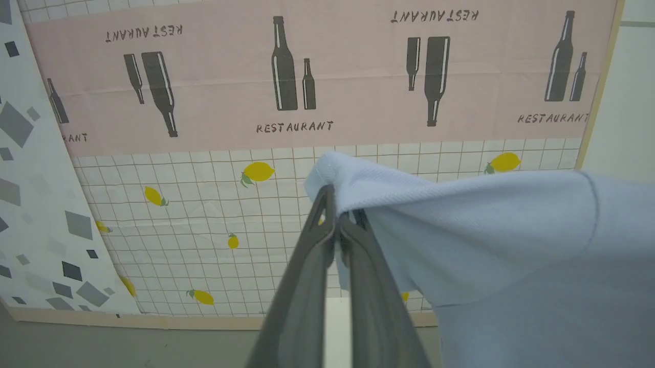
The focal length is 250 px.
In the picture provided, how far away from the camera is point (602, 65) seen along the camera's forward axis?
0.472 m

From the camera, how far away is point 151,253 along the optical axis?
0.653 m

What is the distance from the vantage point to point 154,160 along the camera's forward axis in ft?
1.826

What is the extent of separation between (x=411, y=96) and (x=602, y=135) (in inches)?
17.25

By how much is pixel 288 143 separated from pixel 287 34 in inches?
8.13

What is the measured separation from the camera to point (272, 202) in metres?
0.592

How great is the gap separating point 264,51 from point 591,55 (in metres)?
0.639

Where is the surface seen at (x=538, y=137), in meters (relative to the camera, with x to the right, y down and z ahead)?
(0.453, -0.081, 0.525)

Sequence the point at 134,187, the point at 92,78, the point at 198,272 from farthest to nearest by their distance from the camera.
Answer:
the point at 198,272 > the point at 134,187 > the point at 92,78

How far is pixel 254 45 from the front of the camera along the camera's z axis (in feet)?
1.546

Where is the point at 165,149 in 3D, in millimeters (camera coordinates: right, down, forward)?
(-350, -56, 547)

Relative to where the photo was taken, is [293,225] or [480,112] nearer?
[480,112]

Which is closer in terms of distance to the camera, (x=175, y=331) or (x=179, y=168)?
(x=179, y=168)

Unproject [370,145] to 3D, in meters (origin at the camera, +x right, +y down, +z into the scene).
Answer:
(0.095, -0.064, 0.539)

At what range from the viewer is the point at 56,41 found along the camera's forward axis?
1.531 ft

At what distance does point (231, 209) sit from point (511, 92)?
65.4cm

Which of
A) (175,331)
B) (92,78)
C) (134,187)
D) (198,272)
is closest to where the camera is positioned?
(92,78)

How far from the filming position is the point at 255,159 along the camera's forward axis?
553mm

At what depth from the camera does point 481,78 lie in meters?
0.488

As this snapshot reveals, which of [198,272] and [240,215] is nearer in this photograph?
[240,215]

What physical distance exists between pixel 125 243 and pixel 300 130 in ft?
1.805

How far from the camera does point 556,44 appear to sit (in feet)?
1.517

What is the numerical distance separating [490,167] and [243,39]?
0.573 m
